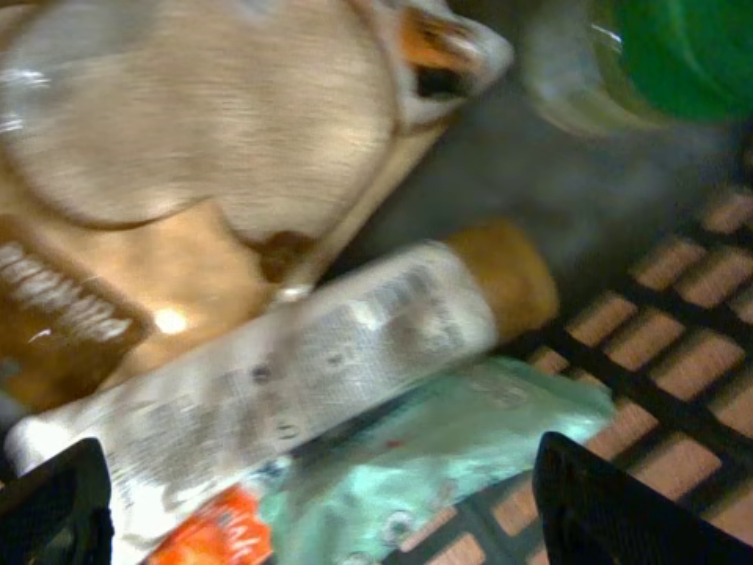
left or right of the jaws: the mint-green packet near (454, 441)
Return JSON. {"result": "right"}
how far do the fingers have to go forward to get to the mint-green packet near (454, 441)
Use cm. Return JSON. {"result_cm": 5.5}
